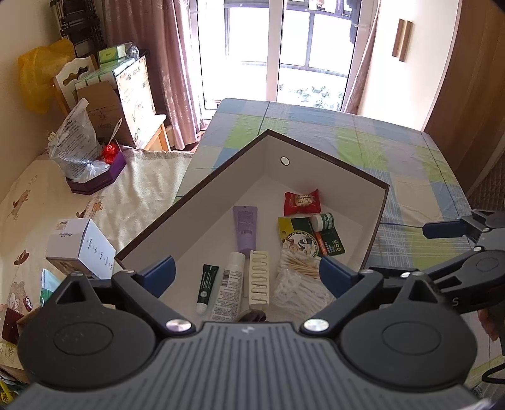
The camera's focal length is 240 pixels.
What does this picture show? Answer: A black gripper with blue-tipped fingers is held over an open white box containing tubes, packets and other small items, in a bright room with a window.
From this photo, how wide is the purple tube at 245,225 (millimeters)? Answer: 35
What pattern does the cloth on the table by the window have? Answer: It has a checked pattern of pale blue, green and beige squares.
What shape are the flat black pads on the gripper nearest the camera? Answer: Round
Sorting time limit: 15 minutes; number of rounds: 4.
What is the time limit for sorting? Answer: The time limit for sorting is 15 minutes.
